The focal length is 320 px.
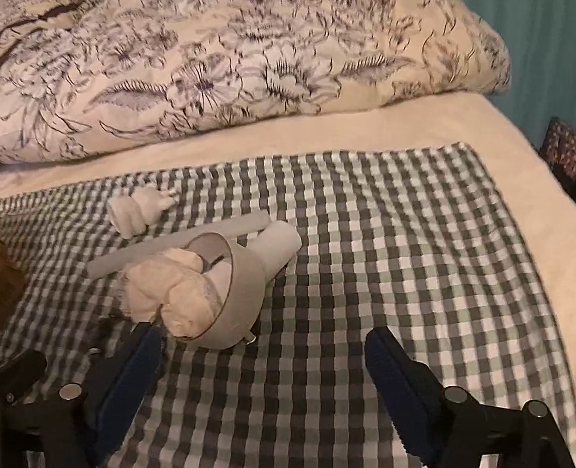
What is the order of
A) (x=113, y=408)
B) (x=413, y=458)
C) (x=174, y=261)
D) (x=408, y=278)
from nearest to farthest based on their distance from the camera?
1. (x=113, y=408)
2. (x=413, y=458)
3. (x=174, y=261)
4. (x=408, y=278)

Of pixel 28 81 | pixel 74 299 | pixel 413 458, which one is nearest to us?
pixel 413 458

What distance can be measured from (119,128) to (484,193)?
47.0cm

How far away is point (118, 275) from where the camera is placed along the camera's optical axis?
277 mm

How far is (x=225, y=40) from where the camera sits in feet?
1.275

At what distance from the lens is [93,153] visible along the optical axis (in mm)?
427

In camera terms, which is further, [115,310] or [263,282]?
[115,310]

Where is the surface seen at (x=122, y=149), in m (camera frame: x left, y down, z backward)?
(0.254, -0.133, -0.435)

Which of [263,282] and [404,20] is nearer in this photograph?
[263,282]

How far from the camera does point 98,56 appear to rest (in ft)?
1.230

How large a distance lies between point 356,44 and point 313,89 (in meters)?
0.098

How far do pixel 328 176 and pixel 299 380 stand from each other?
0.199m

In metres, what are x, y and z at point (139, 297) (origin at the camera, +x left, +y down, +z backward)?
(0.112, 0.048, -0.222)

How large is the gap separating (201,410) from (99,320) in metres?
0.131

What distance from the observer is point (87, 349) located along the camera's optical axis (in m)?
0.222

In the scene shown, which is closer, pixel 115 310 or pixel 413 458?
pixel 413 458

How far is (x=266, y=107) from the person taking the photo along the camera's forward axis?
414 millimetres

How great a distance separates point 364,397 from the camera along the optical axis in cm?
18.4

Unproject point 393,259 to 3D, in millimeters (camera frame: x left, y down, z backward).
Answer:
(-86, 21, -250)

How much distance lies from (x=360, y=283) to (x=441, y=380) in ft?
0.325

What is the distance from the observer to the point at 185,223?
1.048ft

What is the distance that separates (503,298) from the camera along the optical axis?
0.207 meters

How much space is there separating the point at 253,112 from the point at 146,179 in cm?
17.0
